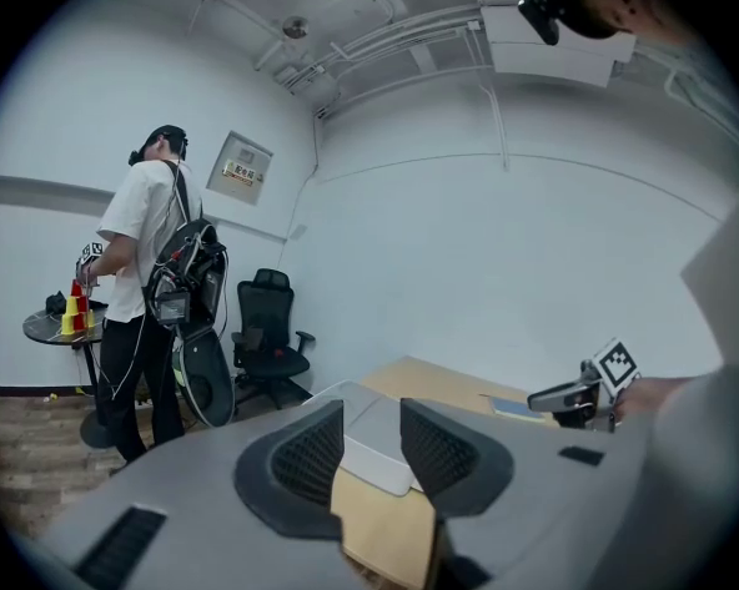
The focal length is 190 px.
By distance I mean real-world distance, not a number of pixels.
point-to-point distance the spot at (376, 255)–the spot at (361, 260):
0.4 feet
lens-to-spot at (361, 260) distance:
4.6 feet
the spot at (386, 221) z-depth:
4.3 feet
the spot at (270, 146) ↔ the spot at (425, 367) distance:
7.4 feet
